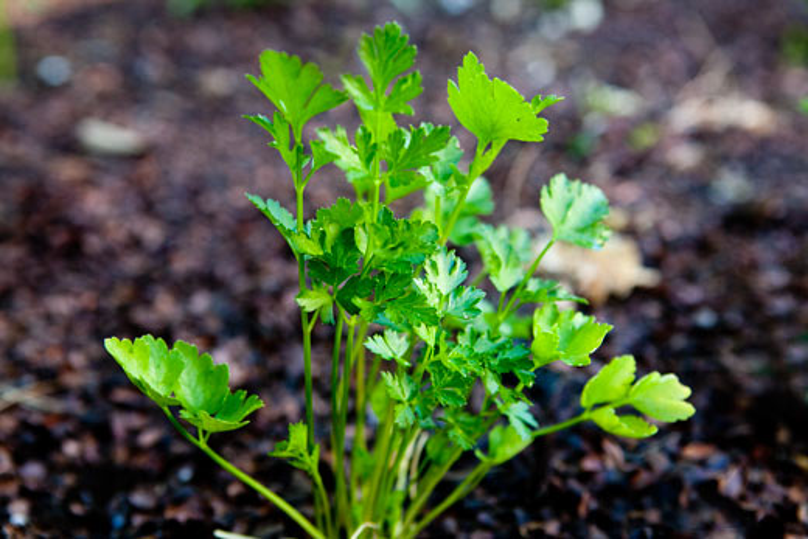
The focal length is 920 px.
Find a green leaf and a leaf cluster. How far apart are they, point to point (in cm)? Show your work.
Green leaf: at (491, 106), depth ≈ 26.9 cm
Leaf cluster: at (184, 382), depth ≈ 28.6 cm
Gap across the image ≈ 12.6 cm
Depth gap = 28.6 - 26.9 = 1.7 cm
Distance = √(gap across the image² + depth gap²) = √(12.6² + 1.7²) = 12.7 cm
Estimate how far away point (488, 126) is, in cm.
27.4
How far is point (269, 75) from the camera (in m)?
0.270
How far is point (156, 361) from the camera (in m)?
0.281
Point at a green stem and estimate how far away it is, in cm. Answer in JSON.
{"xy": [305, 314], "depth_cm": 28.8}
